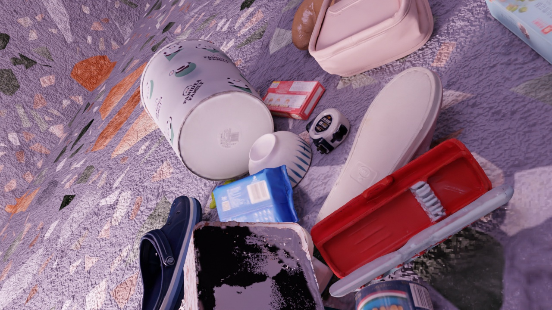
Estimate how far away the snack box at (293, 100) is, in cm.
79.7
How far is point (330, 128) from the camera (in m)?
0.636
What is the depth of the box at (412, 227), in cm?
41.3
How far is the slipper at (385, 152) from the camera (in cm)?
51.7
